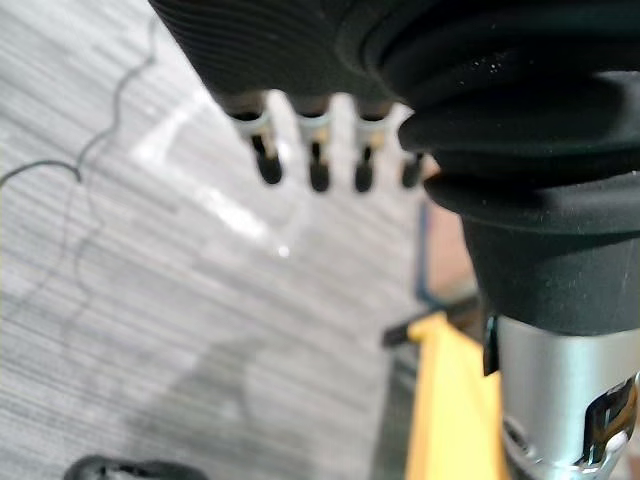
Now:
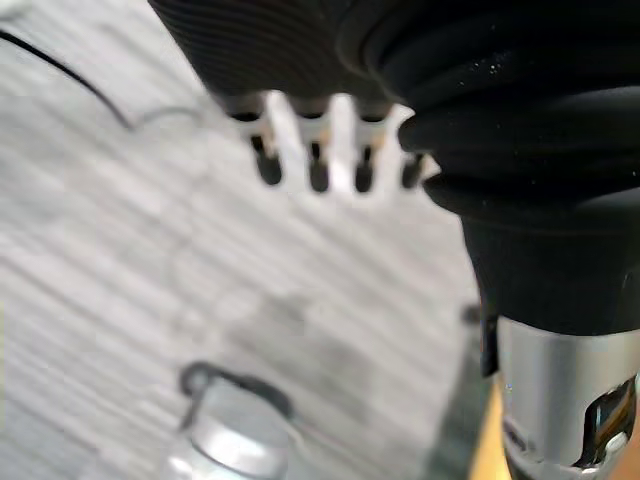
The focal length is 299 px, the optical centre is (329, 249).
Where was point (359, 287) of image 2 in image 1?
[277, 332]
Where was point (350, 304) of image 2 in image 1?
[269, 352]
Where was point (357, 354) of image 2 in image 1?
[281, 406]
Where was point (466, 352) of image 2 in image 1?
[391, 376]
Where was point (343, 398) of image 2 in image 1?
[270, 459]
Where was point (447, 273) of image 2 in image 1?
[362, 303]
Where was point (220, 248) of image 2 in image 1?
[108, 315]
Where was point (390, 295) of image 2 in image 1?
[310, 335]
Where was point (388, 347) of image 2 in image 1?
[313, 390]
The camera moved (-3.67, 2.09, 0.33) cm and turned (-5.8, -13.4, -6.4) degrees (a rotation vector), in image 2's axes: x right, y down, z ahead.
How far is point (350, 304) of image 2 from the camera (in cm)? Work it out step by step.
Match in image 1: (269, 352)
Lens distortion: small
Without the rotation = (269, 352) rotated by (5.8, 13.4, 6.4) degrees = (331, 314)
Shift in x = 331 - 350 = -19 px
Pixels from centre = 331 - 329 = 2 px
Depth = (focal length × move right - pixels from centre × move ahead) / shift = (299 × (-3.67) - 2 × 0.33) / (-19) = (-1097.33 - 0.66) / (-19) = -1097.99 / (-19) = 57.8 cm
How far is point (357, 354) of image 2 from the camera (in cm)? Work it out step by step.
Match in image 1: (281, 406)
Lens distortion: small
Without the rotation = (281, 406) rotated by (5.8, 13.4, 6.4) degrees = (337, 365)
Shift in x = 337 - 357 = -20 px
Pixels from centre = 337 - 329 = 8 px
Depth = (focal length × move right - pixels from centre × move ahead) / shift = (299 × (-3.67) - 8 × 0.33) / (-20) = (-1097.33 - 2.64) / (-20) = -1099.97 / (-20) = 55.0 cm
